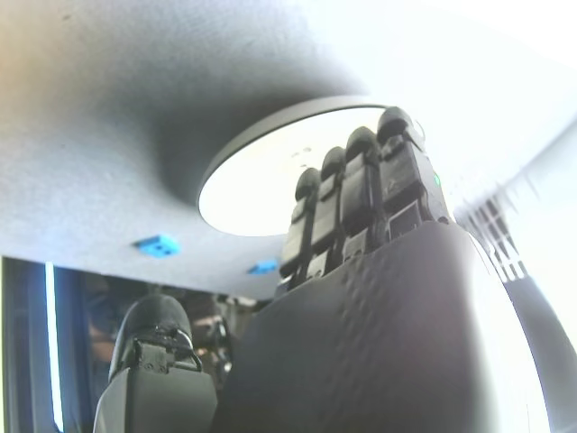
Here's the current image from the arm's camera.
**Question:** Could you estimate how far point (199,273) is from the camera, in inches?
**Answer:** 18.4

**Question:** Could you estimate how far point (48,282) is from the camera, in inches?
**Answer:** 19.0

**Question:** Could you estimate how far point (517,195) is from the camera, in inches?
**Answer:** 20.5

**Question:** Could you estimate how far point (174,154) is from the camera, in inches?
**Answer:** 7.8

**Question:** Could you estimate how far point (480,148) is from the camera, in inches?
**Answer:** 14.2

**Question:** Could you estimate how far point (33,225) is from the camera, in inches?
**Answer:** 8.5

